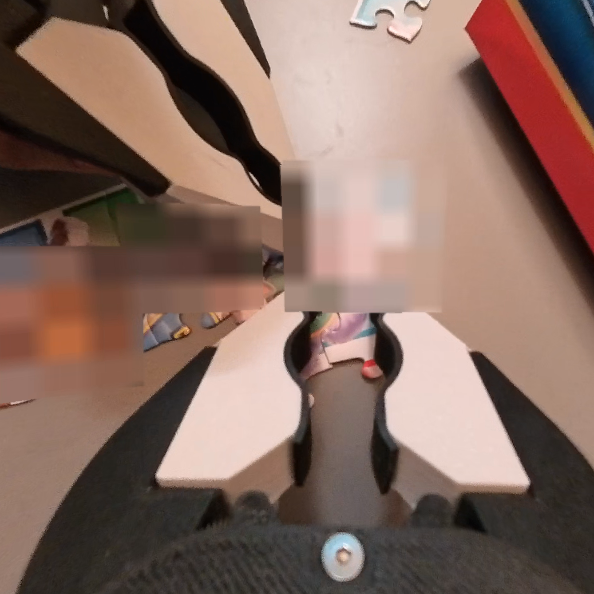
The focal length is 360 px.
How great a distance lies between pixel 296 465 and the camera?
0.072m

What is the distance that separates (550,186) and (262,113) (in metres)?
0.133

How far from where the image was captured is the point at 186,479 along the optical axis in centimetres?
6.6

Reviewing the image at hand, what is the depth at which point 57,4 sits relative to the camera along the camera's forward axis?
0.103 metres

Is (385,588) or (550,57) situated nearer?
(385,588)

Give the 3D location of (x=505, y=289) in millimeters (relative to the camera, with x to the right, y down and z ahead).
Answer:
(94, -3, 149)

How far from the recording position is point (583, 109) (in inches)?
4.81

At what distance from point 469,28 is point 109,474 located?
0.212m

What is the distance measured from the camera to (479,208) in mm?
158

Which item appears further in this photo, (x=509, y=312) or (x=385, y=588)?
(x=509, y=312)

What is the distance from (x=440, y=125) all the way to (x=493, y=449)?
157mm

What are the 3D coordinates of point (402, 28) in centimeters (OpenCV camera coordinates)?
(5.5, -13.5, 18.1)

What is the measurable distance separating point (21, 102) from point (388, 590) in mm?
120

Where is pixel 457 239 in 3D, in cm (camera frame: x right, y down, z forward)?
(7.4, -2.6, 15.6)

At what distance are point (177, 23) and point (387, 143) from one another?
97 mm

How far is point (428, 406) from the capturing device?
2.89 inches

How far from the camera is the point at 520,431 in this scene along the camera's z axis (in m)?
0.065

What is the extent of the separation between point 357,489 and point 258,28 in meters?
0.225

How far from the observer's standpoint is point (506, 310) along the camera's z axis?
5.77 inches

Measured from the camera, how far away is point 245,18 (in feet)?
0.418
